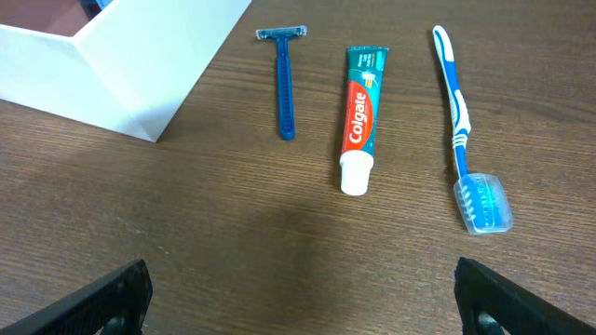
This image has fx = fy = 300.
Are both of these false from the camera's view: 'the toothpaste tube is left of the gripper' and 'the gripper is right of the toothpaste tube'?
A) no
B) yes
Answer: B)
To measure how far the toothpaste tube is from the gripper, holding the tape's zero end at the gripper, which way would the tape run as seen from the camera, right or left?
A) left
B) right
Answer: B)
